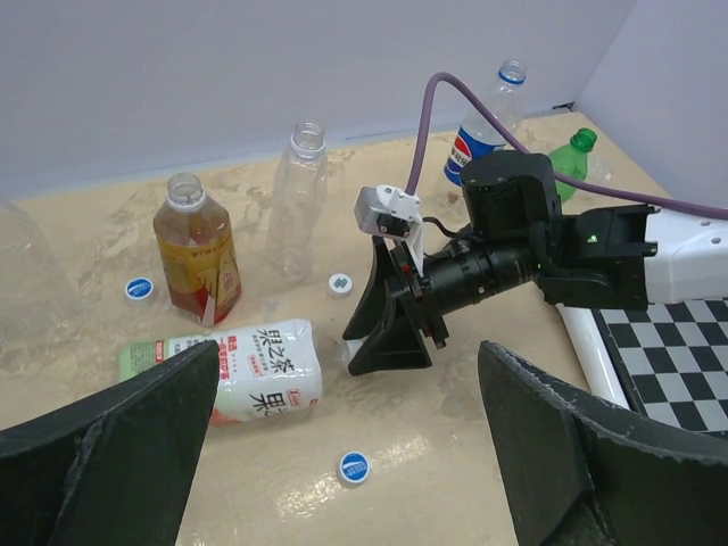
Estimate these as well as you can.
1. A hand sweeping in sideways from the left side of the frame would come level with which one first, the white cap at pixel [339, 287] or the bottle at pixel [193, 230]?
the bottle
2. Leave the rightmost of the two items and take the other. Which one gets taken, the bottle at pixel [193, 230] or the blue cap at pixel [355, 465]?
the bottle
